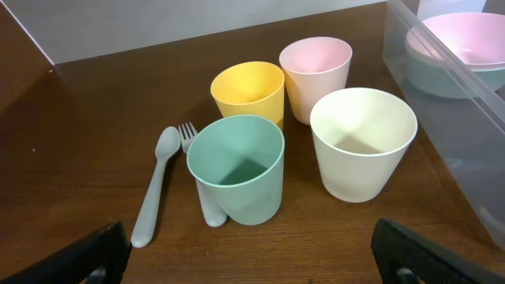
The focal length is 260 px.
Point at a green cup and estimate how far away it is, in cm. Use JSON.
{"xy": [235, 153], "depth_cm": 25.1}
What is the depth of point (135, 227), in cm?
25.8
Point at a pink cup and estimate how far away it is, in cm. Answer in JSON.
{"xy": [314, 58], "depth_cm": 31.0}
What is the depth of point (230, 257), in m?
0.226
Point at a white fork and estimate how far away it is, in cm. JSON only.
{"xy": [215, 214], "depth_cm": 25.2}
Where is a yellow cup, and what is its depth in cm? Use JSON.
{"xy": [248, 85], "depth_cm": 29.8}
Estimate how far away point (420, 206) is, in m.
0.226
